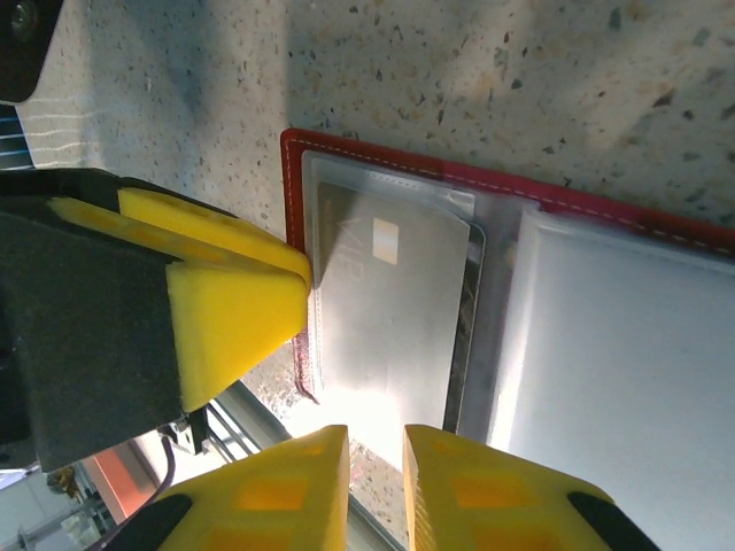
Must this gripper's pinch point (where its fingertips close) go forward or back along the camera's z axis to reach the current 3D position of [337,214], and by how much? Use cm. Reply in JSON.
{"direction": "forward", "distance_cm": 4.2}

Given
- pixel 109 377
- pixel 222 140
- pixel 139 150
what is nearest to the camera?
pixel 109 377

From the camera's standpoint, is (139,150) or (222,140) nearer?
(222,140)

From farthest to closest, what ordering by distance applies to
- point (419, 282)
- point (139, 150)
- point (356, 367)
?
point (139, 150), point (356, 367), point (419, 282)

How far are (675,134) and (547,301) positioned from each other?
36mm

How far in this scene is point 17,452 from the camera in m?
0.100

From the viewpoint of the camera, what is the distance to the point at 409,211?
0.113 m

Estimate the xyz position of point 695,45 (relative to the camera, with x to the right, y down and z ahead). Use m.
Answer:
(0.049, -0.035, 0.067)

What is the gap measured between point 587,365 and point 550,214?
3.1cm

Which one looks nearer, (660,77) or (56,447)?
(660,77)

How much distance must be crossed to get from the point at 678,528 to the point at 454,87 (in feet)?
0.322

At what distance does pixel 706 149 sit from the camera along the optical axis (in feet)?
0.229

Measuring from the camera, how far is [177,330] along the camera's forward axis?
0.315 feet

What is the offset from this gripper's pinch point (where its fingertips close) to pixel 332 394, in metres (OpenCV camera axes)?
(-0.015, 0.009, 0.077)

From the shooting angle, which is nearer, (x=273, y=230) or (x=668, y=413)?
(x=668, y=413)

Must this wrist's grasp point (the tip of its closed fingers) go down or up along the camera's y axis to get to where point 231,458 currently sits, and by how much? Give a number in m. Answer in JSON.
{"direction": "down", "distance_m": 0.088}

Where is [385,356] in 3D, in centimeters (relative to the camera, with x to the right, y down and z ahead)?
(0.5, 2.3, 13.8)

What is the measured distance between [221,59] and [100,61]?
0.425ft

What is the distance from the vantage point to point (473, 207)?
100mm

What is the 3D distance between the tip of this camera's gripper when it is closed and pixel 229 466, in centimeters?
3.2

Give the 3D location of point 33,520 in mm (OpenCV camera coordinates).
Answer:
(-2324, 1667, 3089)

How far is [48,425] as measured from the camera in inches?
3.73

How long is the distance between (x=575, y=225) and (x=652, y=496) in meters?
0.054

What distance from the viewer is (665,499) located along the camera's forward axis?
8.4cm

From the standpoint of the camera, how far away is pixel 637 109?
2.94 inches

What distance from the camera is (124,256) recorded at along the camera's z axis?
0.090 meters

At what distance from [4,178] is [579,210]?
137 mm
